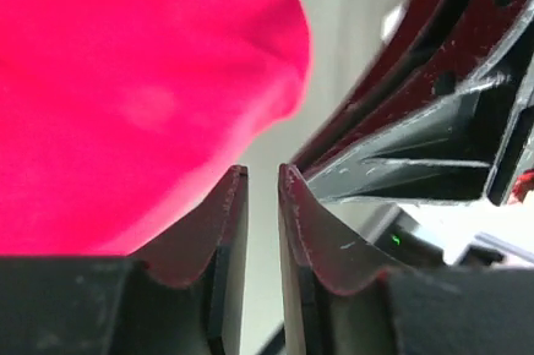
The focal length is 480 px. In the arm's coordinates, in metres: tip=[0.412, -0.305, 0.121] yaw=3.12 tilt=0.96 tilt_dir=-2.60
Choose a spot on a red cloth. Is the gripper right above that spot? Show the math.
Red cloth: pixel (85, 34)
Going straight down, the gripper lands at: (89, 101)
Gap right in the picture ≈ 0.001 m
Gap up in the picture ≈ 0.030 m
Picture right, in the arm's axes = (cos(yaw), sin(yaw)) = (cos(3.12), sin(3.12)) = (-1.000, 0.022)
Picture up, in the arm's axes = (-sin(yaw), cos(yaw)) = (-0.022, -1.000)
Move = gap right × picture right + gap up × picture up = 0.001 × (-1.000, 0.022) + 0.030 × (-0.022, -1.000) = (-0.002, -0.030) m
Goal = tip + move = (0.412, -0.305) + (-0.002, -0.030) = (0.410, -0.335) m
Distance to move = √((-0.002)² + (-0.030)²) = 0.030 m
Lined up (within 0.02 m)? 0.030 ≥ 0.02, so no
